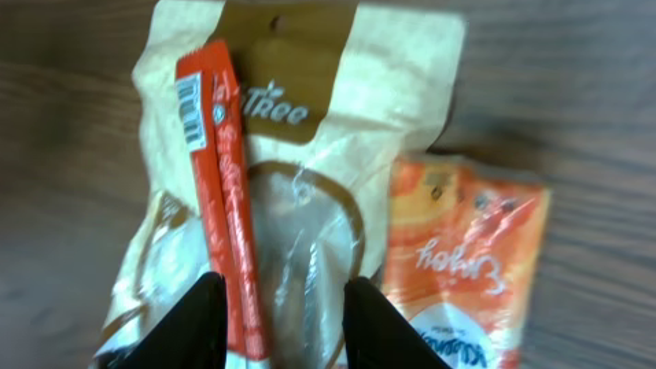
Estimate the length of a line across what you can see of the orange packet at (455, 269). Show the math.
Actual size ≈ 4.6 cm
Edge pixels: (386, 256), (531, 284)
Size in pixels = √((531 − 386)² + (284 − 256)²) = 148 px
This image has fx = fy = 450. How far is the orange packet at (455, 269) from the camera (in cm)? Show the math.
Distance from the camera = focal length × actual size / size in pixels = 450 × 4.6 / 148 = 14.0 cm
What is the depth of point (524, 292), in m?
0.142
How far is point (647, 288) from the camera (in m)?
0.148
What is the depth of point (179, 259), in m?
0.223
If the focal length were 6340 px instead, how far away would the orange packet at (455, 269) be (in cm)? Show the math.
Distance from the camera = focal length × actual size / size in pixels = 6340 × 4.6 / 148 = 197.1 cm
